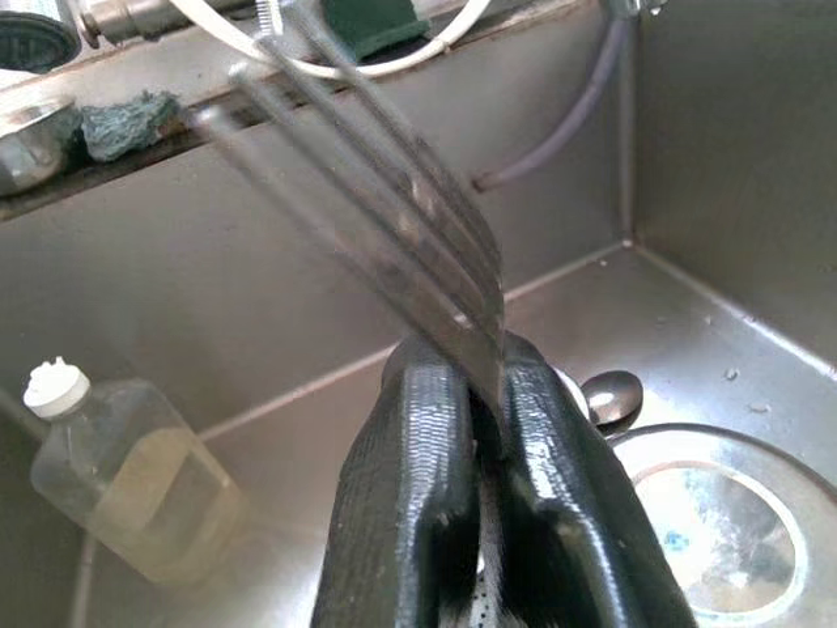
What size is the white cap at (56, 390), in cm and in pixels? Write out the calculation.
True span ≈ 2.8 cm
Opposite edges: (34, 368), (71, 406)
Span in pixels = sqrt((71 - 34)^2 + (406 - 368)^2) = 53 px
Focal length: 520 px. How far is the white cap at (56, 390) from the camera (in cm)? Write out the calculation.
Depth = focal length * true span / span in pixels = 520 * 2.8 / 53 = 27.5 cm
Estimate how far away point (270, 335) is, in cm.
39.6
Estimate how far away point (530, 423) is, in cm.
6.4
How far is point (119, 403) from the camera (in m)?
0.29
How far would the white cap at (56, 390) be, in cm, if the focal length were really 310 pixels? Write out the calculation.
Depth = focal length * true span / span in pixels = 310 * 2.8 / 53 = 16.4 cm
